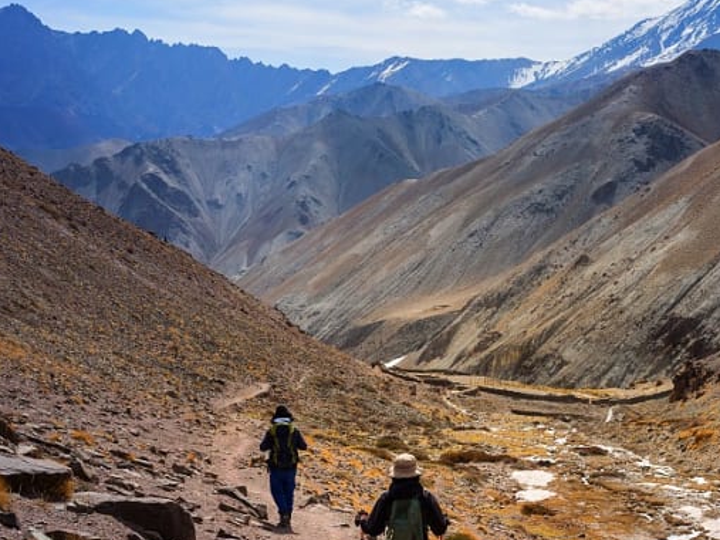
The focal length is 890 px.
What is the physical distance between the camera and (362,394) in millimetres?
40784

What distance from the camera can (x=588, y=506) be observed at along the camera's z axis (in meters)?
26.1

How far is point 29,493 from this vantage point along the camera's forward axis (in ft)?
36.8

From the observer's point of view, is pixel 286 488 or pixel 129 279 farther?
pixel 129 279

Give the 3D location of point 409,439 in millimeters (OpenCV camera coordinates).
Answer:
(1957, 6657, 34417)

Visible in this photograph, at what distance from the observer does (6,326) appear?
28378 millimetres

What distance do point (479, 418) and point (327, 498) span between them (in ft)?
104

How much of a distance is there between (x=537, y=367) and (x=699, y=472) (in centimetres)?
4672

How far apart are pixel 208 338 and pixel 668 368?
3960cm

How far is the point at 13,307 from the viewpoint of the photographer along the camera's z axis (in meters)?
30.4

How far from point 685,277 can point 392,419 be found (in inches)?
1720

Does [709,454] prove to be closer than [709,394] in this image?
Yes

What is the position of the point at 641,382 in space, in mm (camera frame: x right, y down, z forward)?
(21016, 8442, 64199)

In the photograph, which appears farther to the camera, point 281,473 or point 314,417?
point 314,417

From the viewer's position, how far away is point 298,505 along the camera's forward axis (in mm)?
17587

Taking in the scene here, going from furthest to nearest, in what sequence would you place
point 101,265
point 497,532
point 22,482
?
1. point 101,265
2. point 497,532
3. point 22,482

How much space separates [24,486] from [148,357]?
69.4ft

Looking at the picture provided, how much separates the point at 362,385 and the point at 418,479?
3291 cm

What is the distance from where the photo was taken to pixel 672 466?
33.8 m

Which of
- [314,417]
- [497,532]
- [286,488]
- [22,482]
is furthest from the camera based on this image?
[314,417]

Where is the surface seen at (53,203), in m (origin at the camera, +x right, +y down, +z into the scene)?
(-14.17, -3.02, 43.17)

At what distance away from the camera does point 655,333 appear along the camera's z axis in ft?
225

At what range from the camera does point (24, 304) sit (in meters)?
31.2
